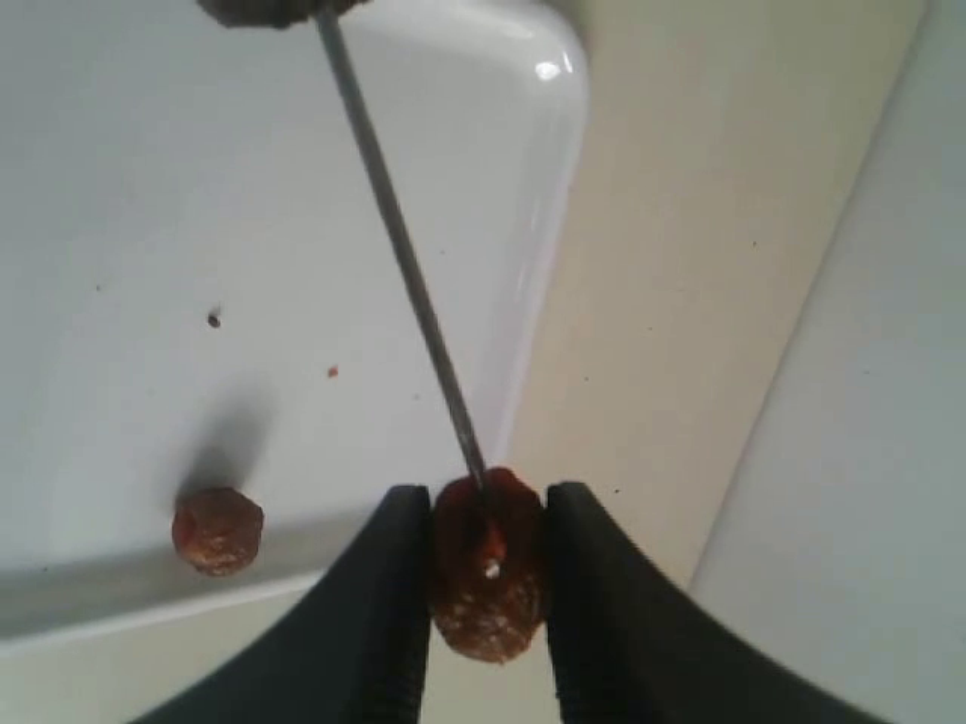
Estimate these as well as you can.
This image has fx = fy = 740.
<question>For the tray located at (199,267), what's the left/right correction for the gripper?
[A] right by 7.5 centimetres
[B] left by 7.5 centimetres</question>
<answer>B</answer>
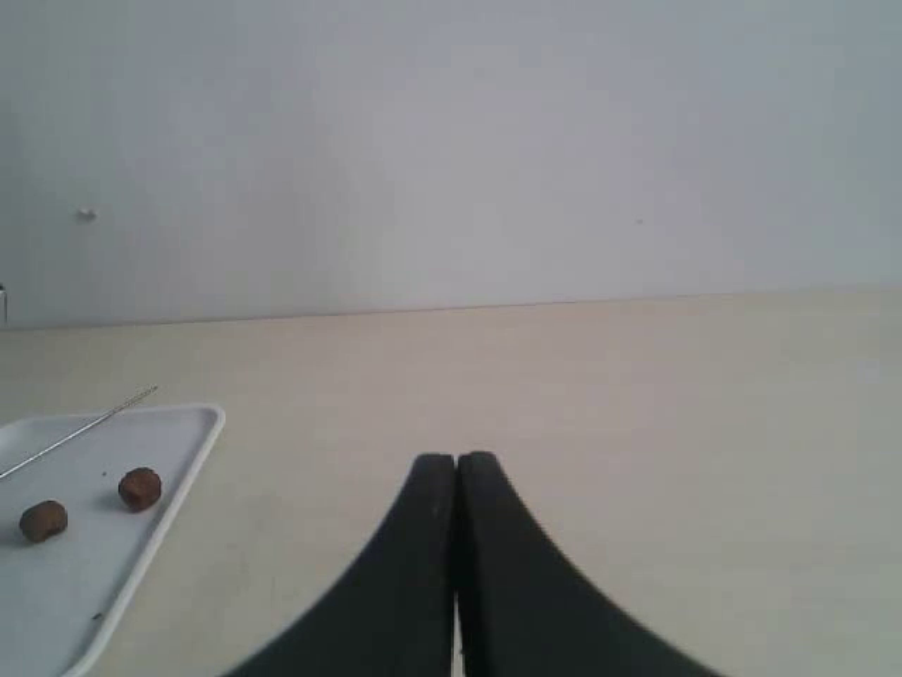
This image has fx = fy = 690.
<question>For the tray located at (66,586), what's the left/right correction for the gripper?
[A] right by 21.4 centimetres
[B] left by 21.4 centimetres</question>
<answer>B</answer>
